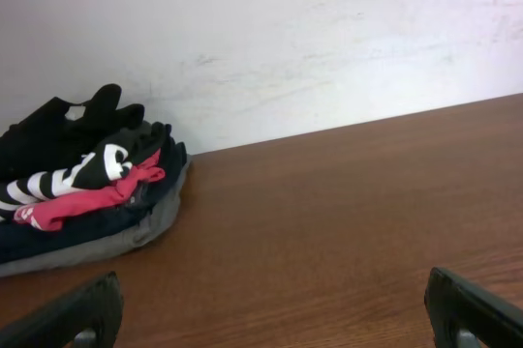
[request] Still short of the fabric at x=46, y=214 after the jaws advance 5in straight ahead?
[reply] Yep.
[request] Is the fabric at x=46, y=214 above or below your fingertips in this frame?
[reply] Above.
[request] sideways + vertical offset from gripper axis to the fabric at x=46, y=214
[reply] Left by 10.5in and down by 5.1in.
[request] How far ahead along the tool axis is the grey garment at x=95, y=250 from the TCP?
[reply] 8.9in.
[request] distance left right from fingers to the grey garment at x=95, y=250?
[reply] Left by 8.6in.
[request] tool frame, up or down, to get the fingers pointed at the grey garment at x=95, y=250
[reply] Down.
